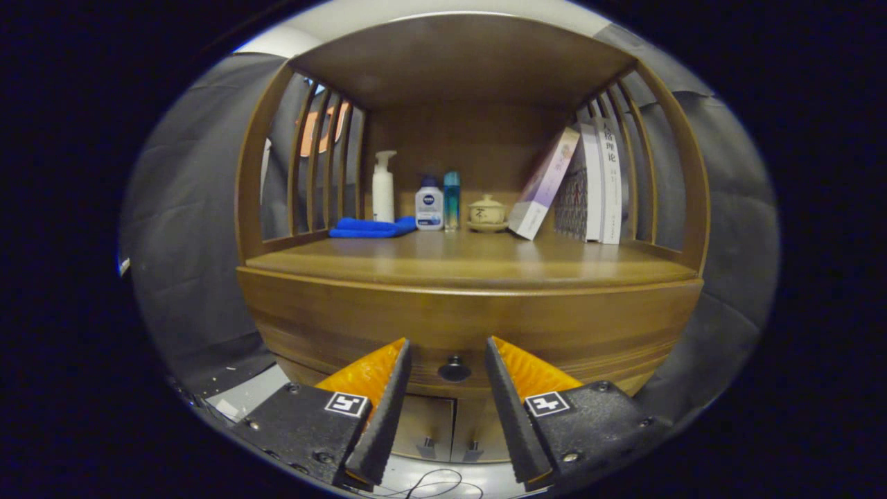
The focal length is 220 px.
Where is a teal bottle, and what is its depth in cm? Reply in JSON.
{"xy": [451, 200], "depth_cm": 45.6}
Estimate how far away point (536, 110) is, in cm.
40.9
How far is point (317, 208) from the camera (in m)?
0.350
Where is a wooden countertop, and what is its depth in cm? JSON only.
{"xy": [471, 260], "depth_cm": 21.0}
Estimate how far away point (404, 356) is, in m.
0.122
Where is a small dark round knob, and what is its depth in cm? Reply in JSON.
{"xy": [455, 369], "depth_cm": 14.6}
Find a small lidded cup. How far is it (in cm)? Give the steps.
Position in the image: (486, 210)
Edge pixels: (468, 213), (506, 213)
Apparent size = 506 - 468 = 38 px
Actual size ≈ 7.3 cm
Depth = focal length * actual size / apparent size = 220 * 7.3 / 38 = 42.3 cm
